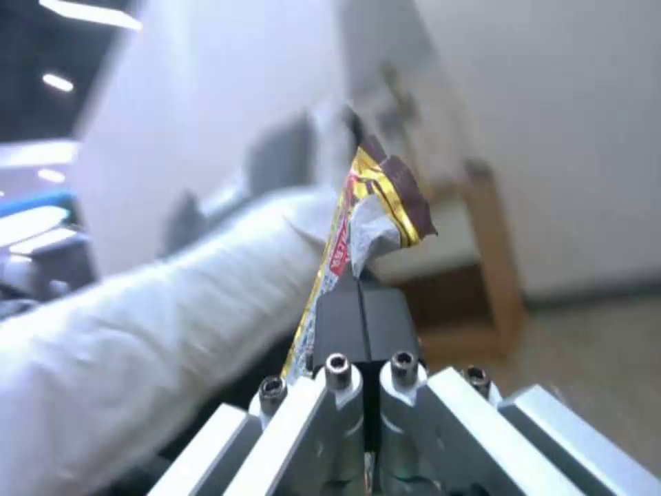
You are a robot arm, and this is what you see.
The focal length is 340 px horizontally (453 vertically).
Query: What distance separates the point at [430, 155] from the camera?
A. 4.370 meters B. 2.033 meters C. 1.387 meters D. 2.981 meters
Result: C
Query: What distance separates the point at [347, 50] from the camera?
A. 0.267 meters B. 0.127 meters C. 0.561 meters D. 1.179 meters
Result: D
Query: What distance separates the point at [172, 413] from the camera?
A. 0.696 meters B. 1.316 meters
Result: A
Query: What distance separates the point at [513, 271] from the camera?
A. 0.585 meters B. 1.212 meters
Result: B
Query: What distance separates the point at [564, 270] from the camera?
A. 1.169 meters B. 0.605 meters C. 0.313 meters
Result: A
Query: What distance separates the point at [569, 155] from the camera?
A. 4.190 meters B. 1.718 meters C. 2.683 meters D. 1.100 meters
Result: D
